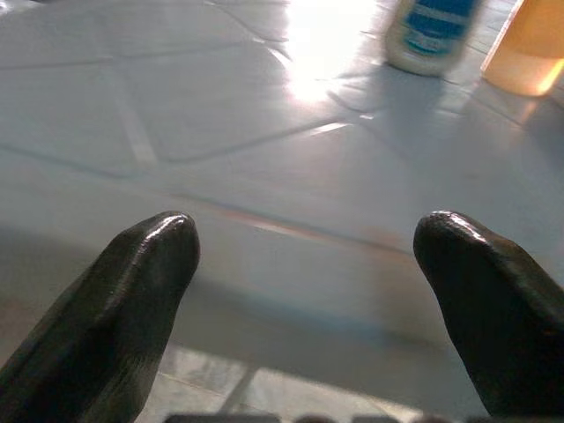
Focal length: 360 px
What is the direct line distance between the spot at (258, 90) and the spot at (315, 207)? Answer in inches.
Answer: 4.0 inches
Tell me the distance between the camera and the spot at (315, 207). Answer in inches.
Answer: 5.5 inches
Say the depth of the spot at (449, 40). Answer in inches.
Answer: 9.9 inches
Now determine: the spot at (129, 77) or the spot at (210, 196), which is farther from the camera?
Answer: the spot at (129, 77)
